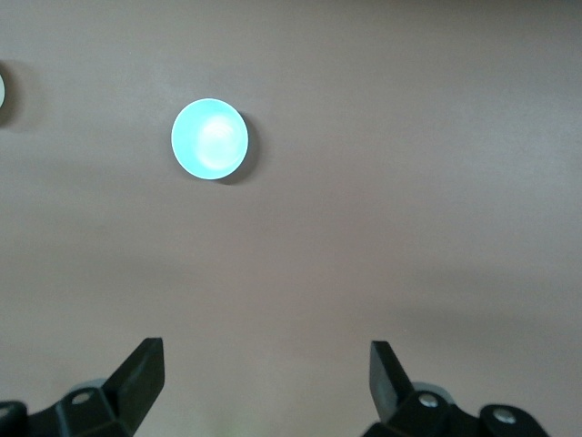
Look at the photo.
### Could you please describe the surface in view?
A plain, smooth, greyish-beige surface

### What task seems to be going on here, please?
Possibly reaching for a round object, though it's unclear

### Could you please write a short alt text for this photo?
A round, light turquoise object sits on a plain greyish surface above two black gripper fingers.

### How far into the scene is the spot at 382,414, counting from the camera, in centimeters?
roughly 12.7 centimeters

